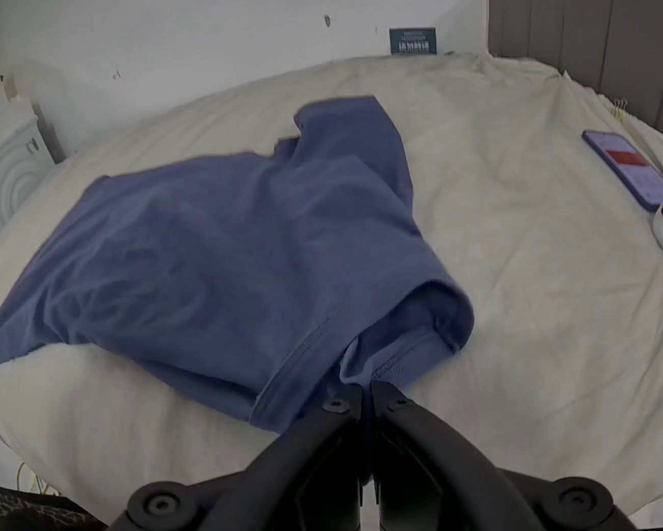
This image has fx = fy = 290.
> How much distance separates the camera from the surface at (x=179, y=147)?
Close to 17.8 in.
> Can you tell how far the surface at (x=418, y=386) is from the camera?
Looks like 5.2 in.
> The surface at (x=264, y=336): less than 10 in from camera?
Yes.
> Please report the distance between the lens and the surface at (x=201, y=304).
Close to 7.3 in.
> How far from the camera would you say the surface at (x=425, y=360) is?
5.2 in or so.
